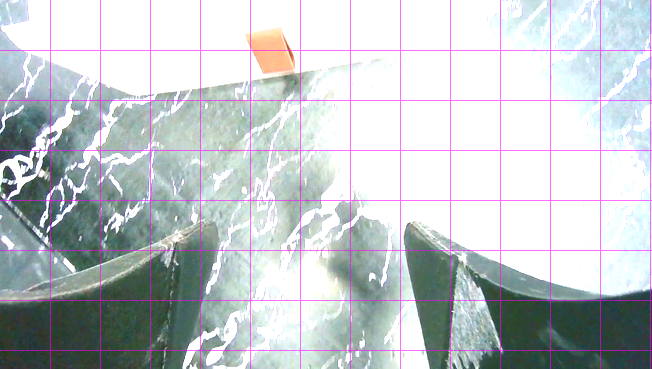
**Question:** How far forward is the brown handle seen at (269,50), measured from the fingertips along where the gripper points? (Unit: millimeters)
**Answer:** 96 millimeters

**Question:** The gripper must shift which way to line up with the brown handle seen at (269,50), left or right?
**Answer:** left

